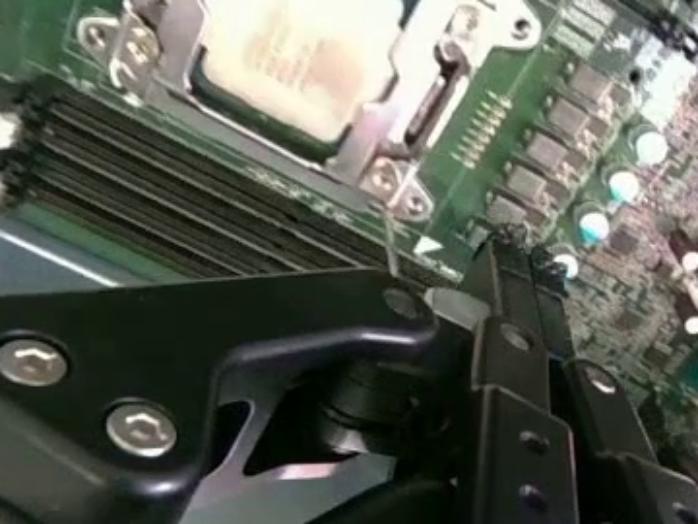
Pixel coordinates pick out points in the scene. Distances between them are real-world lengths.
Length of the straight line joining the point at [633, 86] and the point at [136, 24]? Roughly is fine.
Estimated: 0.13 m.

how far away is the point at [547, 431] from the point at [266, 94]
Roughly is fine.
The distance is about 0.14 m.

Can the camera see the locking levers right now? Reply YES or NO.
YES.

